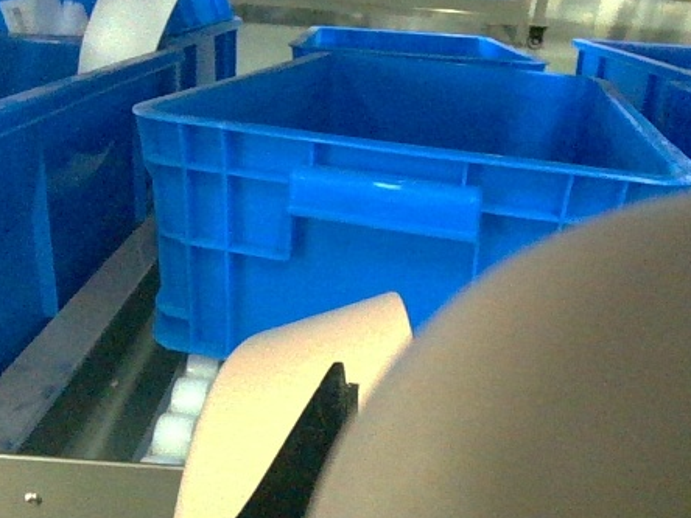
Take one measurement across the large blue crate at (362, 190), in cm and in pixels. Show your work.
Real size ≈ 31.6 cm
Endpoints: (157, 223), (667, 142)
Apparent size = sqrt((667 - 157)^2 + (223 - 142)^2) = 516 px
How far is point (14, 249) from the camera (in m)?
0.376
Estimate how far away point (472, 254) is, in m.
0.350
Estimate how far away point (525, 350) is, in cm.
6.2
